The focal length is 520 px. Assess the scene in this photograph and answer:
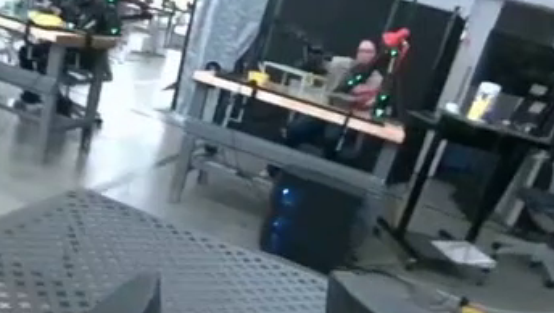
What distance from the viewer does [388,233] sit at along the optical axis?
348.0cm

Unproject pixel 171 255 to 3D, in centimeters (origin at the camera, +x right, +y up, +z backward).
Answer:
(-8.1, -7.6, -39.1)

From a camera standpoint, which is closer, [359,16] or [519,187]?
[359,16]

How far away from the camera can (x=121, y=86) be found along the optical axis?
4.628m

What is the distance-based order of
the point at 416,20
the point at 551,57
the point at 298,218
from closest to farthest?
1. the point at 298,218
2. the point at 551,57
3. the point at 416,20

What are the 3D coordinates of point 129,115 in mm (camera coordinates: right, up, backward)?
(-1330, 370, -4624)

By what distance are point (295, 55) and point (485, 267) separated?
173.2 centimetres

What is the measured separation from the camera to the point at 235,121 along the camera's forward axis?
10.484 ft

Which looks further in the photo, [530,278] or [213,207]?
[530,278]

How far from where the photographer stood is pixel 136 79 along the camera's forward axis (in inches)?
190.62

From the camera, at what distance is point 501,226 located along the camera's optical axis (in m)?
4.115

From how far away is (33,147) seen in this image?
324.9cm

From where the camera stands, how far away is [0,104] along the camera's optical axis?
3633 mm

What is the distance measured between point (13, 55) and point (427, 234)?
3.053 meters

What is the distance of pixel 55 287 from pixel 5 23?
312.0 centimetres

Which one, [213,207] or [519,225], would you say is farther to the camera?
[519,225]

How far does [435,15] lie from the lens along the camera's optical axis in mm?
3539

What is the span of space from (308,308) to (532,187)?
12.567 ft

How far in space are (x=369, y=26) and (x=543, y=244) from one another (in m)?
1.987

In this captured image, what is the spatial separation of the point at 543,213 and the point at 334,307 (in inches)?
159.57

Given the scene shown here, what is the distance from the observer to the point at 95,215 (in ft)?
1.368

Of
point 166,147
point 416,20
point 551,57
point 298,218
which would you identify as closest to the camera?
point 298,218

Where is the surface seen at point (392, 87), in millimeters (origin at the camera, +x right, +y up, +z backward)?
(644, 385, -3185)
